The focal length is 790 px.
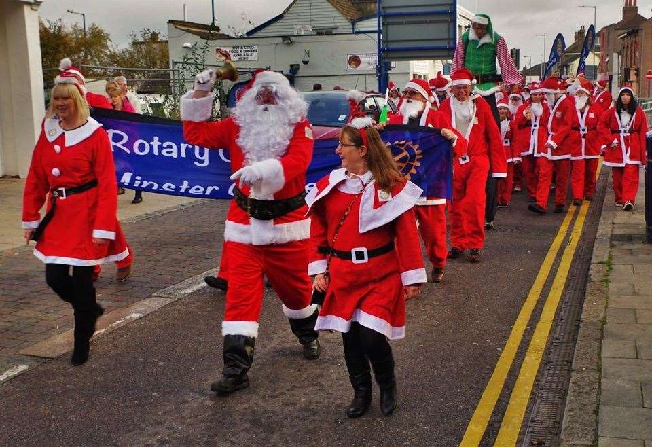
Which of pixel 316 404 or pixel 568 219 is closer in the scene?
pixel 316 404

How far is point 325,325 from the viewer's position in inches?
171

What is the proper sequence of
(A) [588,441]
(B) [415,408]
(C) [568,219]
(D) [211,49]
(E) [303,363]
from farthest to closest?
(D) [211,49]
(C) [568,219]
(E) [303,363]
(B) [415,408]
(A) [588,441]

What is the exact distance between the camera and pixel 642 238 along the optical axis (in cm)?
930

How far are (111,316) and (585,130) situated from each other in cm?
880

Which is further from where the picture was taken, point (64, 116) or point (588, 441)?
point (64, 116)

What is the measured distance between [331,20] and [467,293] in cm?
3679

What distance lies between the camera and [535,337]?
19.3 feet

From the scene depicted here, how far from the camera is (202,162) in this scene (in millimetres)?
7527

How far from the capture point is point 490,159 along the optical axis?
8.79 meters

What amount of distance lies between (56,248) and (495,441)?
2.98 meters

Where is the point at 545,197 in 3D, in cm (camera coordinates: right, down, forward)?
(331, -39, 1195)

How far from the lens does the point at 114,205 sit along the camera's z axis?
5.19 metres

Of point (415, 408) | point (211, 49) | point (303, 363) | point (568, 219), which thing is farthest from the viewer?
point (211, 49)

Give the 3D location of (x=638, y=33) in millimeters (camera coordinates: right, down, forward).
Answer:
(30907, -18759, 78188)

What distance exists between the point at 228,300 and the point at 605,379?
228 centimetres

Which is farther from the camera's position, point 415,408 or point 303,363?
point 303,363

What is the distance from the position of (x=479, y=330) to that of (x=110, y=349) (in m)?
2.77

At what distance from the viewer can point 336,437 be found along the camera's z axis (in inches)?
165

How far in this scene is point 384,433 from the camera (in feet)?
13.9

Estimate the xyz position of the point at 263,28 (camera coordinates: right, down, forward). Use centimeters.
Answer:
(-344, -1070, 4338)

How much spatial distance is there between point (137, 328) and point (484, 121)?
446cm

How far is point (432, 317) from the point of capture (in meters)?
6.48
